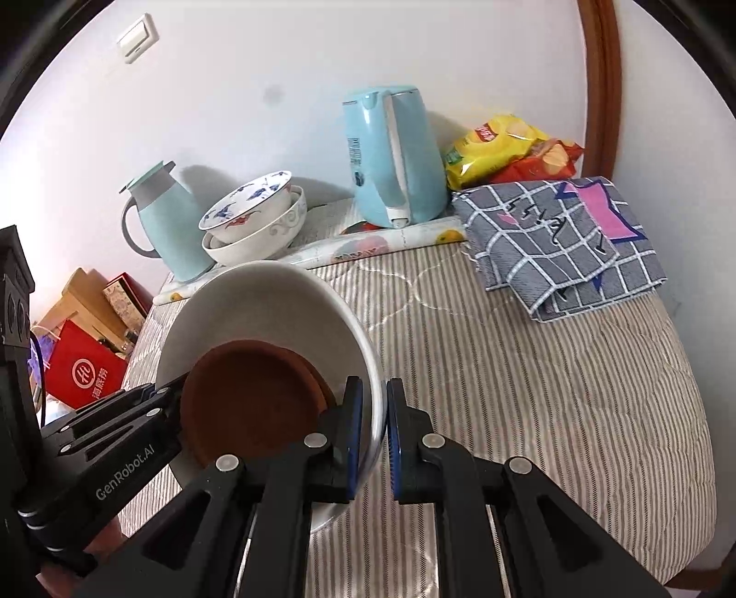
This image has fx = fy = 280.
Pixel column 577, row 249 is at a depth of 272 millimeters.
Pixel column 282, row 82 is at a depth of 335 millimeters.
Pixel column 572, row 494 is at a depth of 160 millimeters.
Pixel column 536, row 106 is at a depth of 352 millimeters.
